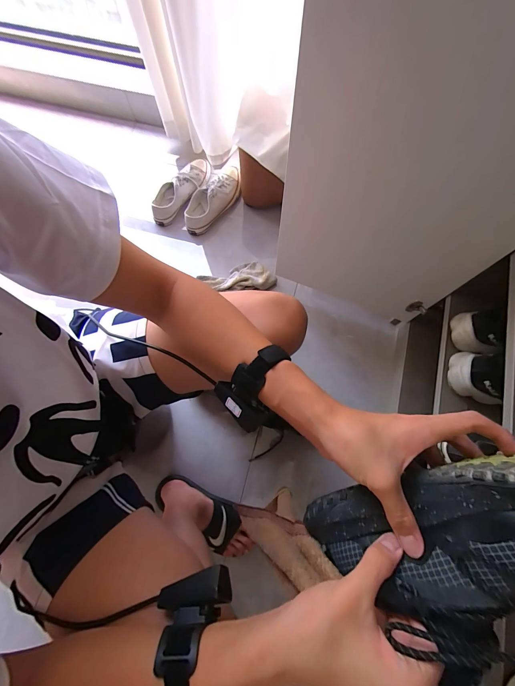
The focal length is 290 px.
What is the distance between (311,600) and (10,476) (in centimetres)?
29.7

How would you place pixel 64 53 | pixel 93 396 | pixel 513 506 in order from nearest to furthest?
1. pixel 513 506
2. pixel 93 396
3. pixel 64 53

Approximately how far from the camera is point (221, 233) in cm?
109.8

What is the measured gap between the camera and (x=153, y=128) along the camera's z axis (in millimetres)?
1110

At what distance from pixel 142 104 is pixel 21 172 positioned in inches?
46.38

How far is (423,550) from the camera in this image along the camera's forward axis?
23.6cm

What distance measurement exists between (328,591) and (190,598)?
14.4cm

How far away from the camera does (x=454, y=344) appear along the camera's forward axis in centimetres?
60.8

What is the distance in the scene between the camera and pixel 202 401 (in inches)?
34.69

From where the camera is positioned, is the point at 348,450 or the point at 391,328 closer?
the point at 348,450

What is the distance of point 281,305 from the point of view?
39.2 cm

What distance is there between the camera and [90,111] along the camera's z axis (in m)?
1.141

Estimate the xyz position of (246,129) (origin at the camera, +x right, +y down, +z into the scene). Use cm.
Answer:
(-3.3, -61.1, 82.0)

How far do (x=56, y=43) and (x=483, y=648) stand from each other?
68.87 inches

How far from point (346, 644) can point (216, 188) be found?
1101 millimetres

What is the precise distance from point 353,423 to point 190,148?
1176 millimetres

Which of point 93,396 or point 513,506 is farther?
point 93,396

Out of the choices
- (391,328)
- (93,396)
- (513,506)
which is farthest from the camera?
(391,328)

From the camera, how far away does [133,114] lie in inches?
43.56

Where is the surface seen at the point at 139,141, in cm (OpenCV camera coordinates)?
(-48.0, -81.8, 116.2)

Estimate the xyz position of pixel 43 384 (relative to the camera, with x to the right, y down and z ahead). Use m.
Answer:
(-0.213, 0.042, 0.285)

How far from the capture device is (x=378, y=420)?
27.0 centimetres

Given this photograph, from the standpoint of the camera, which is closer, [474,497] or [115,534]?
[474,497]
